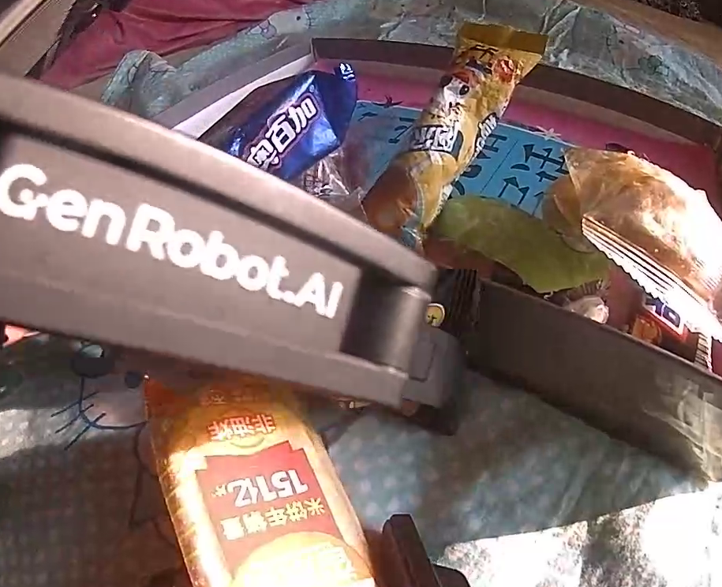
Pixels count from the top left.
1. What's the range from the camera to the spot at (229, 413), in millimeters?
103 millimeters
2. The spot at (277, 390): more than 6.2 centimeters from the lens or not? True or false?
true
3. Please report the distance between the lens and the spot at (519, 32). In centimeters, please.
17 centimeters
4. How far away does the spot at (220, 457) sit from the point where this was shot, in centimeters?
9 centimeters
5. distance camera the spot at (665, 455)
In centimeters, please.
12 centimeters
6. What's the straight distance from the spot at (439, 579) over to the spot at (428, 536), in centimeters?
3 centimeters
